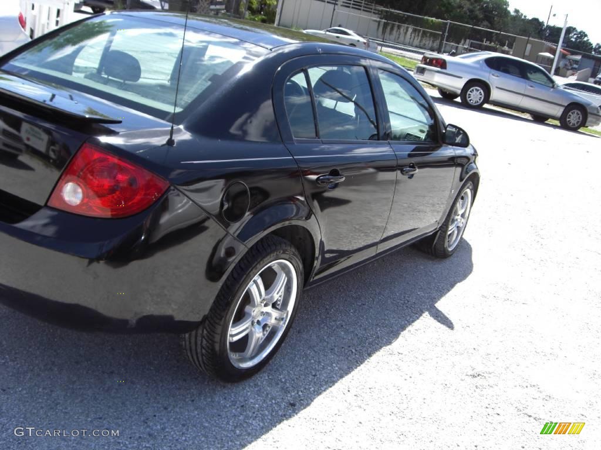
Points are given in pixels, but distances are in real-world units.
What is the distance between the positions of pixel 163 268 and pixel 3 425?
0.89m

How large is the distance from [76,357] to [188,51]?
159cm

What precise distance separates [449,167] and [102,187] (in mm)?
3060

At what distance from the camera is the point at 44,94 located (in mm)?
2658

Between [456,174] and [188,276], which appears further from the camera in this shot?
[456,174]

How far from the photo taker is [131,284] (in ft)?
7.91

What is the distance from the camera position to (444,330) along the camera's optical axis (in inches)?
167

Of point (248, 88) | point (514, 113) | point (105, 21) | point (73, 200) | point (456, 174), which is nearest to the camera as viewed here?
point (73, 200)

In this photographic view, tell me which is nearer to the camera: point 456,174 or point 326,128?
point 326,128

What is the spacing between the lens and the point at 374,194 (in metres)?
3.70

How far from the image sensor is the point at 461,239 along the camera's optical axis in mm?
6305

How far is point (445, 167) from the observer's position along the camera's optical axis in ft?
15.4

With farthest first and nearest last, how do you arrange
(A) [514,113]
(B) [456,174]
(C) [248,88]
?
(A) [514,113] → (B) [456,174] → (C) [248,88]

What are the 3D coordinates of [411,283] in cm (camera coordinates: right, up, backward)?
(86, -45, -493)

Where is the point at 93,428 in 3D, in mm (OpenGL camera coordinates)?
(-846, -832, -2586)

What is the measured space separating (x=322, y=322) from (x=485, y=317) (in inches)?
54.0

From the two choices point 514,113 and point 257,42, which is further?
point 514,113

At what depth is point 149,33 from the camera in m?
3.38

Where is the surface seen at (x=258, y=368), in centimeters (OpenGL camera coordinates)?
(-21, -72, -318)

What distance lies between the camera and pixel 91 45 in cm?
333

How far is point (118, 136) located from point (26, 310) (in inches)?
30.8

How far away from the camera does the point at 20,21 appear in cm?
733

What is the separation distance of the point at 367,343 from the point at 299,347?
47 centimetres
